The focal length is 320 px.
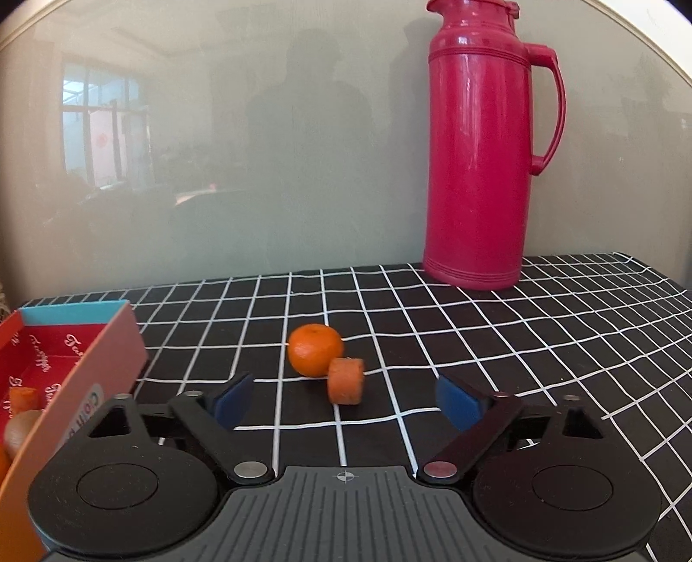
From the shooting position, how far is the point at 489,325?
290mm

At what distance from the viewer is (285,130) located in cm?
37.1

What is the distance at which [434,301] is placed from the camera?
33.4 cm

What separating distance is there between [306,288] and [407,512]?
33.0 cm

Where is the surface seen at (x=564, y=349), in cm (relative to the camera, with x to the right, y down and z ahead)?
(20.0, 4.6, 24.5)

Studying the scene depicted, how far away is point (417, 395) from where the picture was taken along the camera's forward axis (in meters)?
0.213

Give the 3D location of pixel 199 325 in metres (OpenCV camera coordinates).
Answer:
(-0.148, 0.026, 0.301)

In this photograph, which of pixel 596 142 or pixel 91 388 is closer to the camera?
pixel 91 388

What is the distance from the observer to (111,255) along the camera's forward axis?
40.2 cm

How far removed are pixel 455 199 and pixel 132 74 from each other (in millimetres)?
471

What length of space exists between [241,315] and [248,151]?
8.58 inches

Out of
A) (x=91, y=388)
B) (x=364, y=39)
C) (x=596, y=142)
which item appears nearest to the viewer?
(x=91, y=388)

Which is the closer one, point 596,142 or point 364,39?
point 364,39

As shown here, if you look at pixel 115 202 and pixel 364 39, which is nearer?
pixel 364 39

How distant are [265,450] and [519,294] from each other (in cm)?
32.0

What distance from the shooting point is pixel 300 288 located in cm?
37.0

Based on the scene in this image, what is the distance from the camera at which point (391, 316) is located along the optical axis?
0.311 metres

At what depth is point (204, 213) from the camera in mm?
402

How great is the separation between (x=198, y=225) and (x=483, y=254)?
370 millimetres

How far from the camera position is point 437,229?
1.231 feet

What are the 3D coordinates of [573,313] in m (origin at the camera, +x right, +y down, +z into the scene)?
(0.257, 0.016, 0.300)

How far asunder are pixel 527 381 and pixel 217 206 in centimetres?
41.0

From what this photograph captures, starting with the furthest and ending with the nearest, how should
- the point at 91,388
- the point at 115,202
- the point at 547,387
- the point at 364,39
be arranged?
1. the point at 115,202
2. the point at 364,39
3. the point at 547,387
4. the point at 91,388
